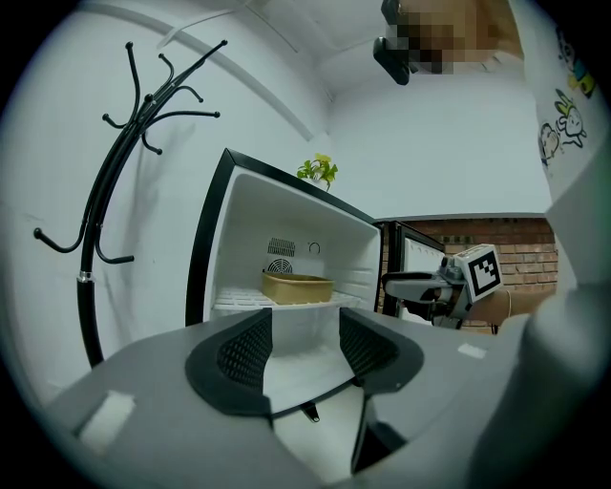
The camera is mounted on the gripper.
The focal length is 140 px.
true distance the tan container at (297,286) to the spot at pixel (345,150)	122.2 centimeters
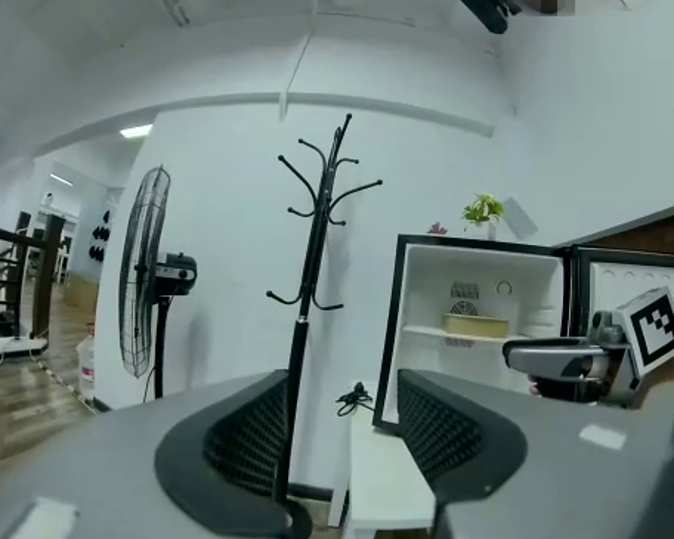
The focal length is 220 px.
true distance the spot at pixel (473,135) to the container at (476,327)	118.5 centimeters
